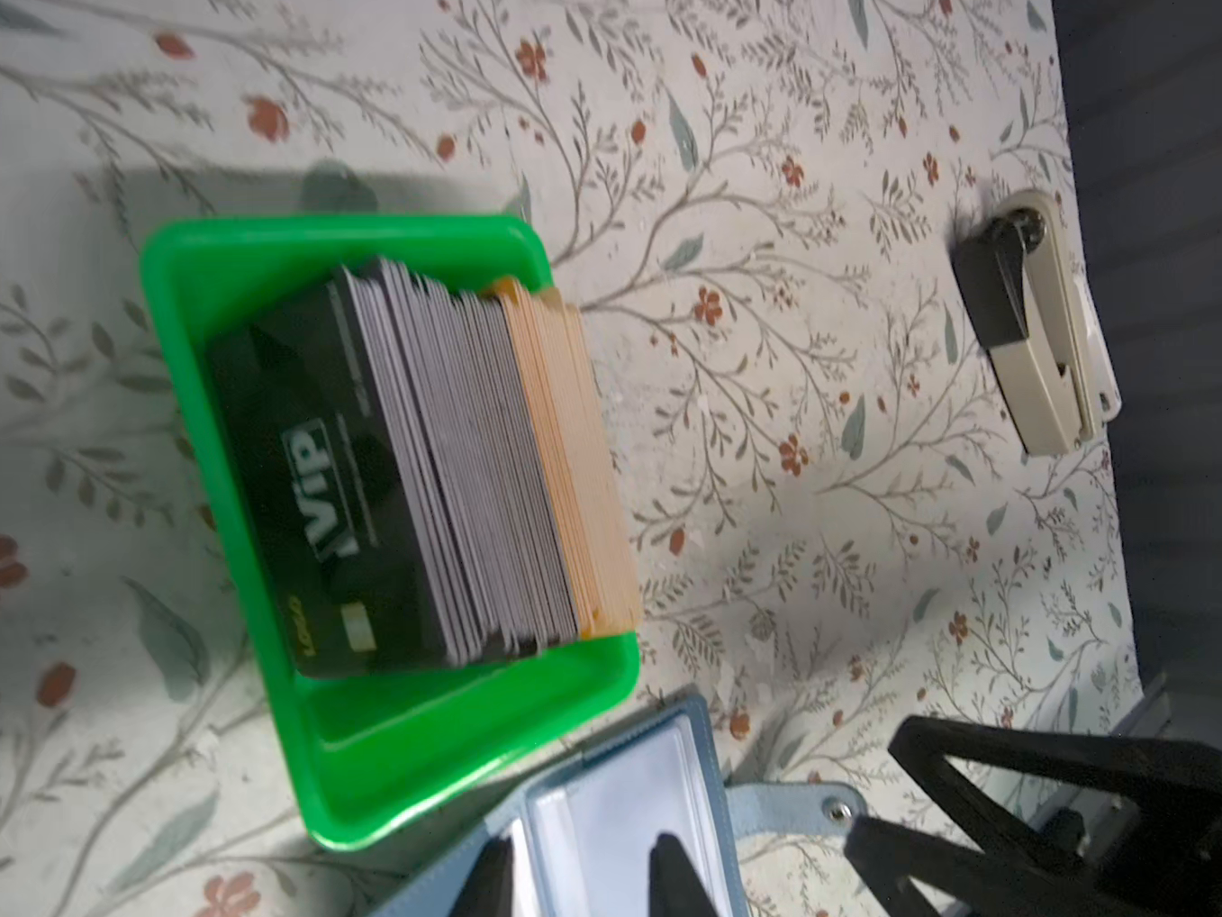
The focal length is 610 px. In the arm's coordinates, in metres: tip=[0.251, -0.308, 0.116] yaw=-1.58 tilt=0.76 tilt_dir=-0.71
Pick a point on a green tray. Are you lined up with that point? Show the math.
Green tray: at (369, 762)
Spot straight below the gripper: (424, 761)
Error right in the image ≈ -0.010 m
Error up in the image ≈ -0.002 m
Image right, in the arm's axes = (cos(yaw), sin(yaw)) = (cos(-1.58), sin(-1.58)) = (-0.009, -1.000)
Image up, in the arm's axes = (-sin(yaw), cos(yaw)) = (1.000, -0.009)
Move = error right × image right + error up × image up = -0.010 × (-0.009, -1.000) + (-0.002) × (1.000, -0.009) = (-0.002, 0.010) m
Goal = tip + move = (0.251, -0.308) + (-0.002, 0.010) = (0.249, -0.298) m
Distance to move = √((-0.002)² + 0.010²) = 0.010 m
Lined up (within 0.02 m)? 0.010 < 0.02, so yes
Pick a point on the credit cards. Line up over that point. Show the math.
Credit cards: at (426, 472)
Spot straight below the gripper: (424, 761)
Error right in the image ≈ -0.008 m
Error up in the image ≈ 0.067 m
Image right, in the arm's axes = (cos(yaw), sin(yaw)) = (cos(-1.58), sin(-1.58)) = (-0.009, -1.000)
Image up, in the arm's axes = (-sin(yaw), cos(yaw)) = (1.000, -0.009)
Move = error right × image right + error up × image up = -0.008 × (-0.009, -1.000) + 0.067 × (1.000, -0.009) = (0.067, 0.007) m
Goal = tip + move = (0.251, -0.308) + (0.067, 0.007) = (0.318, -0.301) m
Distance to move = √(0.067² + 0.007²) = 0.067 m
Lined up before moving (within 0.02 m)? 0.067 ≥ 0.02, so no
